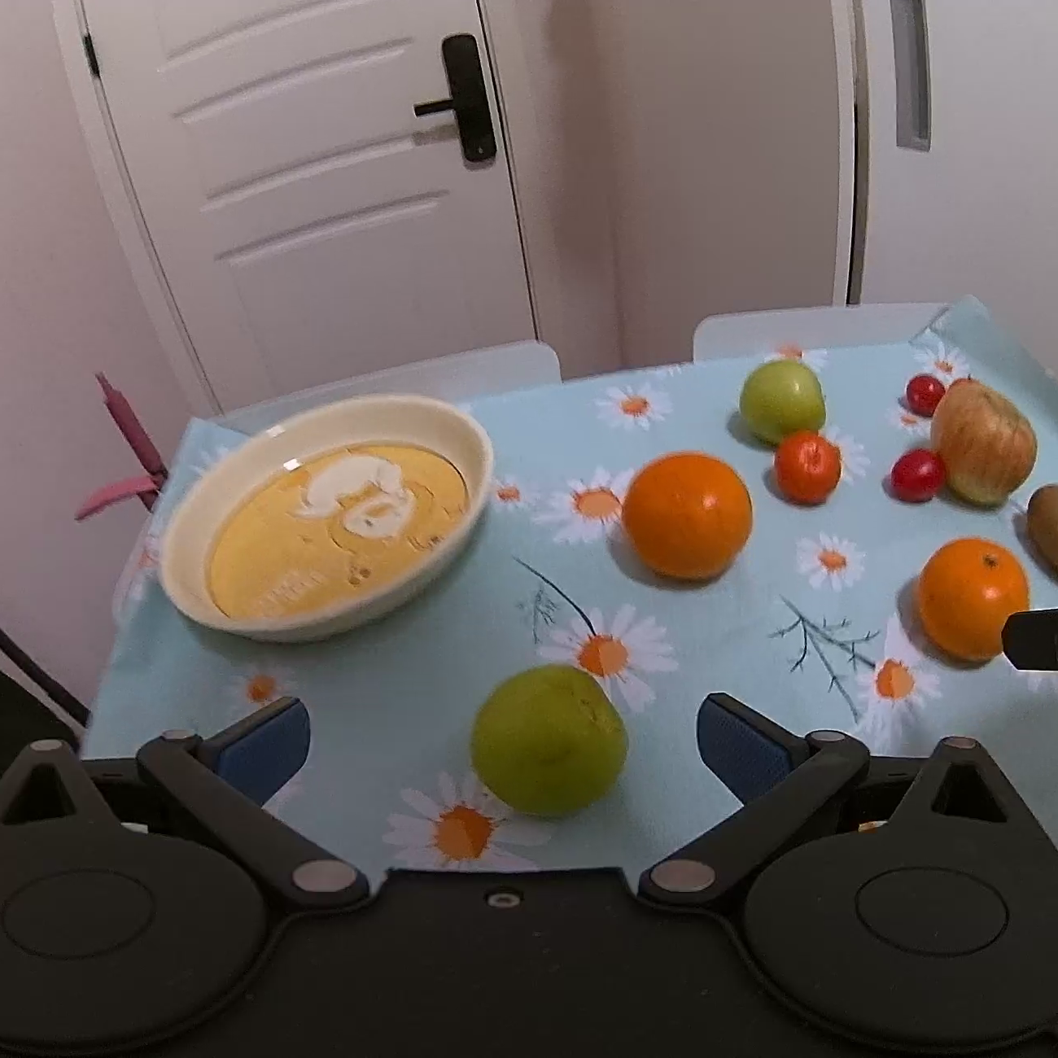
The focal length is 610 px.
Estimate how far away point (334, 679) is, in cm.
27.5
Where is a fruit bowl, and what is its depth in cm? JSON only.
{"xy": [423, 424], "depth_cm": 37.9}
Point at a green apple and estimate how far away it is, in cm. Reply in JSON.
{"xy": [550, 744], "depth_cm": 18.5}
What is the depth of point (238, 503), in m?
0.37
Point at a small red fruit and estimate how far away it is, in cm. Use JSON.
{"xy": [920, 472], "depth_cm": 28.3}
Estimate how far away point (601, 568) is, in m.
0.30
